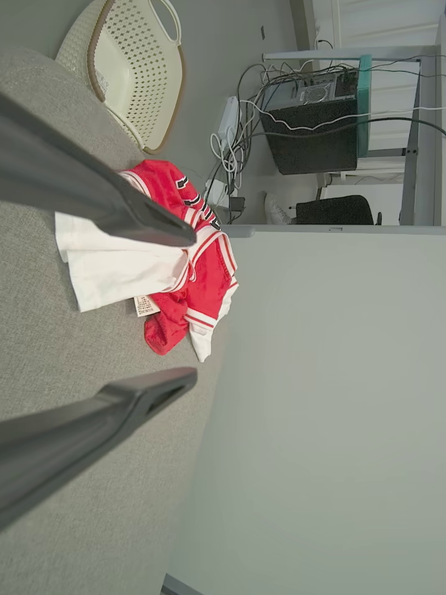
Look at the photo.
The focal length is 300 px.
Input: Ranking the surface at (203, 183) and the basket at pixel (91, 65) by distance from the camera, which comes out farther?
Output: the surface at (203, 183)
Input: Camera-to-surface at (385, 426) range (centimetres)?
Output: roughly 67 cm
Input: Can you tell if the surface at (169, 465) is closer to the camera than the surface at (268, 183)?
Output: yes
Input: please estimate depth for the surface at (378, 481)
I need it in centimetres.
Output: roughly 63 cm
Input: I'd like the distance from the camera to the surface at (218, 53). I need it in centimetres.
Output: roughly 124 cm
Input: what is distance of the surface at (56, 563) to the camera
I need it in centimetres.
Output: roughly 24 cm
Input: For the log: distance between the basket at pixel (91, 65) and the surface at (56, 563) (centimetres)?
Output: roughly 67 cm
